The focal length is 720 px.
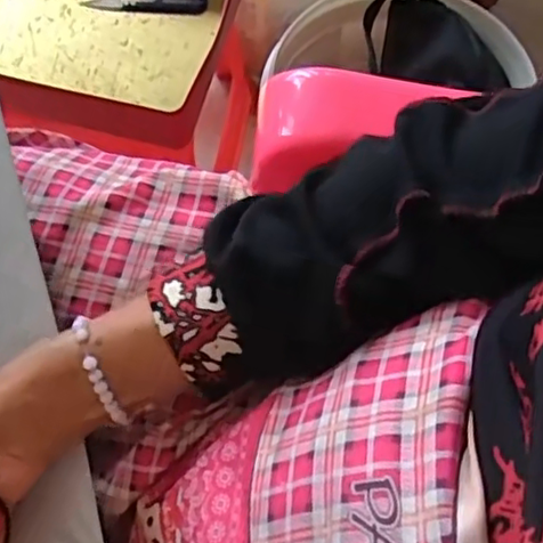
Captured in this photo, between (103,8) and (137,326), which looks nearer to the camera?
(137,326)

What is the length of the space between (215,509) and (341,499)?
0.073m

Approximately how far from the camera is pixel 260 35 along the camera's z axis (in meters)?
0.878

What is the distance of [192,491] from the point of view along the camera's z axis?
349 mm

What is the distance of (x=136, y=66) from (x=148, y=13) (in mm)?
58

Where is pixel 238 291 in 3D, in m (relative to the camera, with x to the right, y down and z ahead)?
(-0.015, 0.009, 0.334)

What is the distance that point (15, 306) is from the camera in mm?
394

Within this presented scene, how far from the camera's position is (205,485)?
0.344m

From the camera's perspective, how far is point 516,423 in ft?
0.893

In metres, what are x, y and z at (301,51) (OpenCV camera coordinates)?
(0.033, -0.243, 0.780)

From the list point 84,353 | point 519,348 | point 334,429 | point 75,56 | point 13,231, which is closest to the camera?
point 519,348

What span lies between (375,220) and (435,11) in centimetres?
47.2

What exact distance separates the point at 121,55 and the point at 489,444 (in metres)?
0.498

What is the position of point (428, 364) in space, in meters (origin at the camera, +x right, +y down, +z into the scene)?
(0.064, 0.037, 0.305)

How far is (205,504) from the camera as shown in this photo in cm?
33.9

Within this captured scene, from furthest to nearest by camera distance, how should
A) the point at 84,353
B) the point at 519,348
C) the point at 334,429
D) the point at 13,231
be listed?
the point at 13,231
the point at 84,353
the point at 334,429
the point at 519,348

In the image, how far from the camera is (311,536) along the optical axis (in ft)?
0.958

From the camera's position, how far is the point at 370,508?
27.8 centimetres

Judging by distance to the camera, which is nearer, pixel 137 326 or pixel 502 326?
pixel 502 326

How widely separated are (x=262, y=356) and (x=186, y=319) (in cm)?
4.1

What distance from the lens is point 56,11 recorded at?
64.5 centimetres

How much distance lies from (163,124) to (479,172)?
1.081 feet

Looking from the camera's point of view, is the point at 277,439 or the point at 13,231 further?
the point at 13,231
